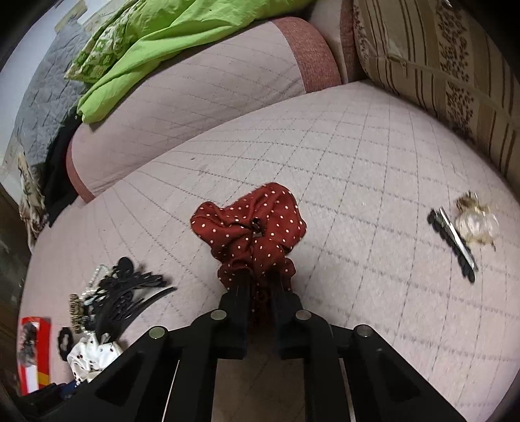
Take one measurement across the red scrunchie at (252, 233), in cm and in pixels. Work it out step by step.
Physical size ≈ 6.3 cm
Edge pixels: (212, 255), (306, 227)
Size in pixels = √((306 - 212)² + (255 - 227)²) = 98 px
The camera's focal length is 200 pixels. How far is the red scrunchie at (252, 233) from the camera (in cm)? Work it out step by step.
Depth = focal length × physical size / size in pixels = 200 × 6.3 / 98 = 12.9 cm
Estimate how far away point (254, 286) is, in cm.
10.9
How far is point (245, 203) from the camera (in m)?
0.132
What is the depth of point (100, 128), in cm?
33.7
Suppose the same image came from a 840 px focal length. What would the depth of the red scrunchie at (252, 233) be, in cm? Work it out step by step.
Depth = focal length × physical size / size in pixels = 840 × 6.3 / 98 = 54.0 cm
